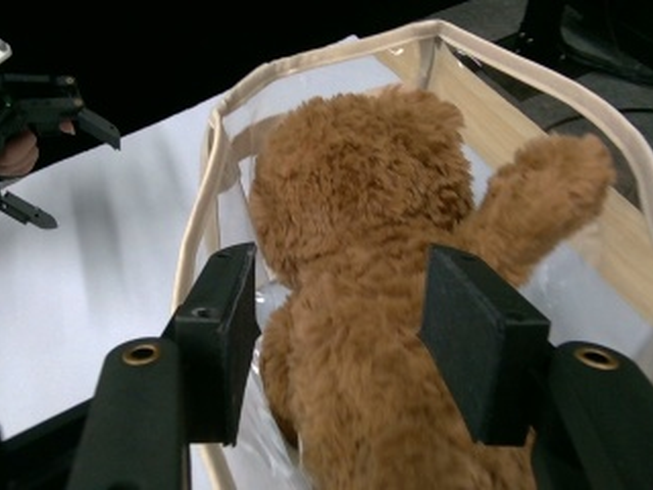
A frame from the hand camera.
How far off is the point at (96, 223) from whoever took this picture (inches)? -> ~18.4 inches.
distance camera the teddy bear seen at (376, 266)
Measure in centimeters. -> ~20.4 centimeters.
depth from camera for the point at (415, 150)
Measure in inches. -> ~9.1 inches.
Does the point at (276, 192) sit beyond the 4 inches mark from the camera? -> Yes.
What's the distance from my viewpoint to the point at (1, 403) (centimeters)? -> ~36.6 centimeters.
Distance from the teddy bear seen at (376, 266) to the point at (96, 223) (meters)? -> ~0.379 meters.
